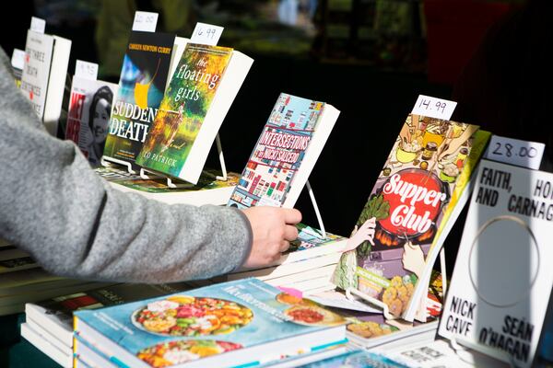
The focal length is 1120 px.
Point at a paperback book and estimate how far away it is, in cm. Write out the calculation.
Pixel: (410, 213)
Edges: (375, 298), (449, 121)
Size in pixels = sqrt((449 - 375)^2 + (298 - 121)^2) = 192 px
Real size: about 23.3 cm
Depth = focal length * real size / size in pixels = 1120 * 23.3 / 192 = 135.9 cm
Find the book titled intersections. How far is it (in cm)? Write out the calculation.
Pixel: (285, 153)
Edges: (247, 207), (317, 101)
Size in pixels = sqrt((317 - 247)^2 + (207 - 101)^2) = 127 px
Real size: about 16.8 cm
Depth = focal length * real size / size in pixels = 1120 * 16.8 / 127 = 148.2 cm
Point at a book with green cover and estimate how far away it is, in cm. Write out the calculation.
Pixel: (190, 113)
Edges: (166, 174), (217, 47)
Size in pixels = sqrt((217 - 166)^2 + (174 - 47)^2) = 137 px
Real size: about 19.4 cm
Depth = focal length * real size / size in pixels = 1120 * 19.4 / 137 = 158.6 cm
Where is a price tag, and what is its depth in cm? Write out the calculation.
Pixel: (515, 152)
Edges: (488, 147), (542, 155)
Size in pixels = sqrt((542 - 488)^2 + (155 - 147)^2) = 55 px
Real size: about 6.3 cm
Depth = focal length * real size / size in pixels = 1120 * 6.3 / 55 = 128.3 cm
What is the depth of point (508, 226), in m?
1.257
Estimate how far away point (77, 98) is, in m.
1.875
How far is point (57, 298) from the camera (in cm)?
140.9
